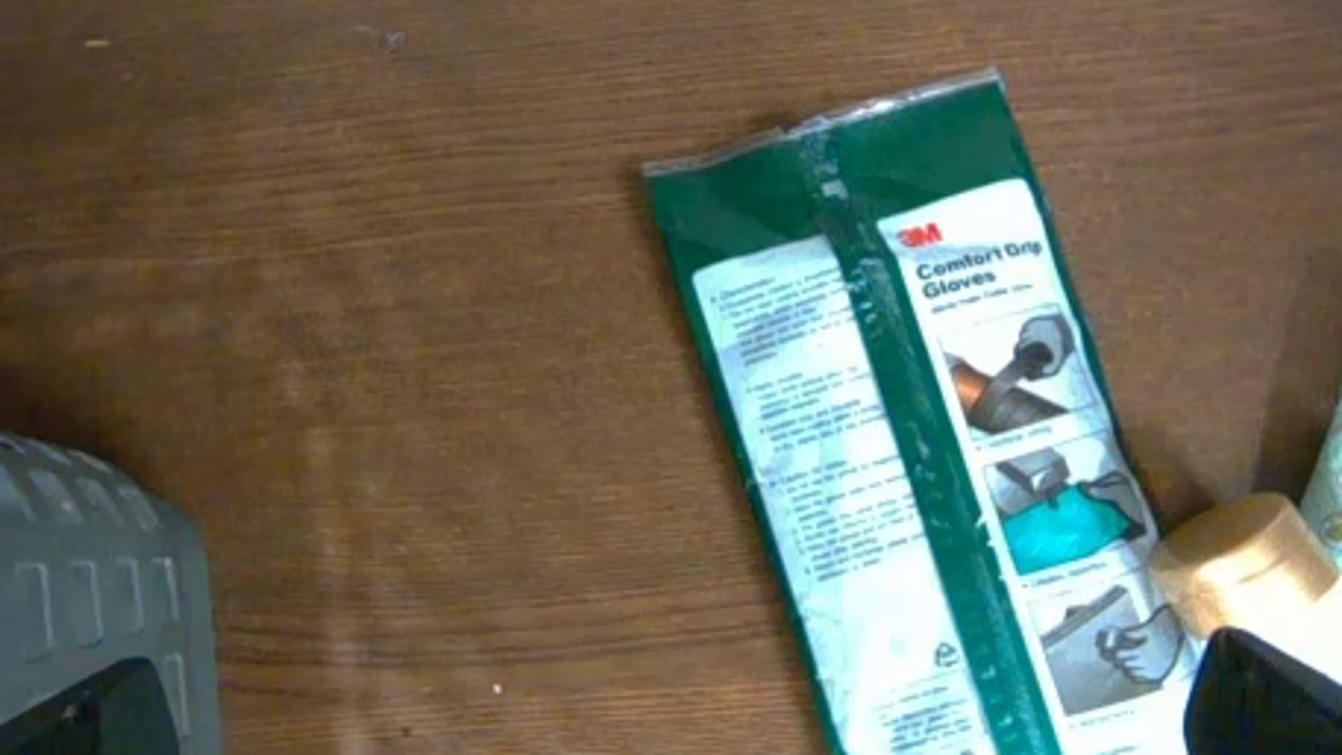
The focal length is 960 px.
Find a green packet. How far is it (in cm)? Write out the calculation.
Position in the image: (894, 339)
Edges: (782, 576), (1126, 467)
Size in the image = √((1126 − 782)² + (576 − 467)²) = 361 px
True size ≈ 12.5 cm
Distance from the camera = focal length × true size ÷ size in the image = 960 × 12.5 ÷ 361 = 33.2 cm
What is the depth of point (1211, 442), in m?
0.340
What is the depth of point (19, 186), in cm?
38.8
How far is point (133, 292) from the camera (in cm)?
37.8
